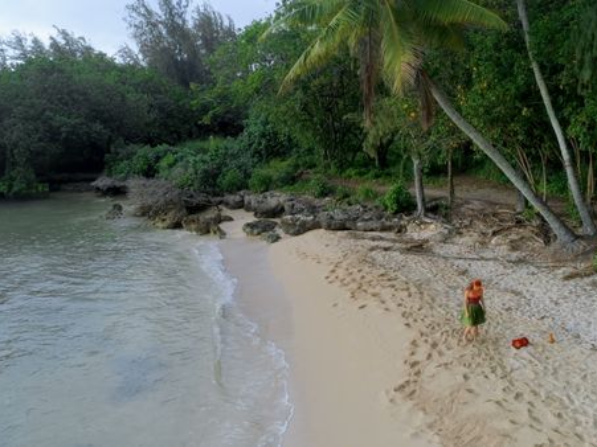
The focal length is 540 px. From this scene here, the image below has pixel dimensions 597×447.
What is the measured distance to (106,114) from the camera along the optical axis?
4376 cm

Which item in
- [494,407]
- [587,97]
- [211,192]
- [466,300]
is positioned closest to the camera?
[494,407]

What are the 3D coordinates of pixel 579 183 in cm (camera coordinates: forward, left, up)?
(1420, -754, 108)

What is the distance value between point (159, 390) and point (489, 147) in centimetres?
965

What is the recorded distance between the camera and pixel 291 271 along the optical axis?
635 inches

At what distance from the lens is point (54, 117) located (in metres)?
39.0

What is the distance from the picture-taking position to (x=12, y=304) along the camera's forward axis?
1540 centimetres

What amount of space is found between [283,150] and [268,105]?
701cm

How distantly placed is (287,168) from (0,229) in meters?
15.3

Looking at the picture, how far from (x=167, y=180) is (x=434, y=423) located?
2767 centimetres

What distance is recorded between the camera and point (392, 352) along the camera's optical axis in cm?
988

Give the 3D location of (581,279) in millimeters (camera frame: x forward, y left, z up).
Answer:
(12086, -6476, -1286)

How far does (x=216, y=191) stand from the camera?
32.1m

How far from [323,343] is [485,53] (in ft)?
28.8

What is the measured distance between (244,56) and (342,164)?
8.19 m

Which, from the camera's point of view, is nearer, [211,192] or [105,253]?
[105,253]

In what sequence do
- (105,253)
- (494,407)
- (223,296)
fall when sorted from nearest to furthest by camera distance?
(494,407), (223,296), (105,253)

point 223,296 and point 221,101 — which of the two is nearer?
point 223,296

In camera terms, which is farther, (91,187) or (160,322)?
(91,187)

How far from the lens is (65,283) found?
677 inches

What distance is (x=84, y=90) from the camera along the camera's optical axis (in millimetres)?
42553

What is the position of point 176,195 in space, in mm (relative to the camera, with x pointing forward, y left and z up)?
(28165, 6311, 1478)

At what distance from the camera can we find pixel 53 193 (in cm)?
4079
